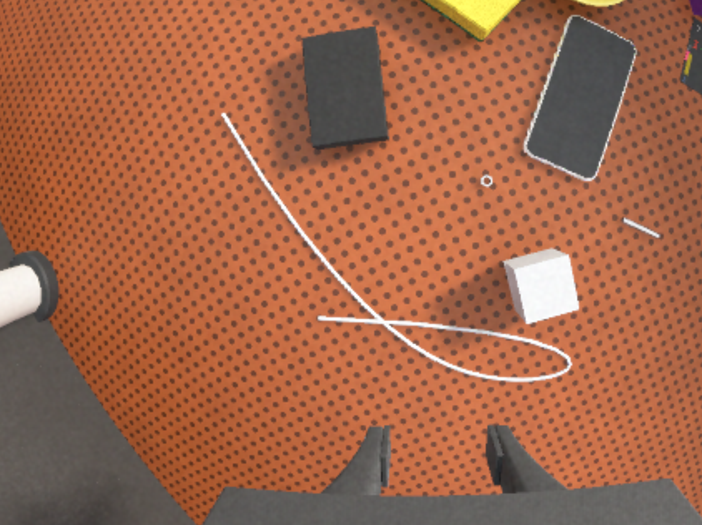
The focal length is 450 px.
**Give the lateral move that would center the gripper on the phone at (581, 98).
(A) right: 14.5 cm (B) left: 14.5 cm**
(A) right: 14.5 cm

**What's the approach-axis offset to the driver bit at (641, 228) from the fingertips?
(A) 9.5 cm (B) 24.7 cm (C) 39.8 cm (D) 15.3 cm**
(B) 24.7 cm

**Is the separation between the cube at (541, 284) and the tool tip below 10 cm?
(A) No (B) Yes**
(A) No

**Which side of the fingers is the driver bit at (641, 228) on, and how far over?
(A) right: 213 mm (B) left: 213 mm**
(A) right: 213 mm

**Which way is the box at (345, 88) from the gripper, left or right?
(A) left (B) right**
(A) left

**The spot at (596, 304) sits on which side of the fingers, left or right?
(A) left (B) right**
(B) right

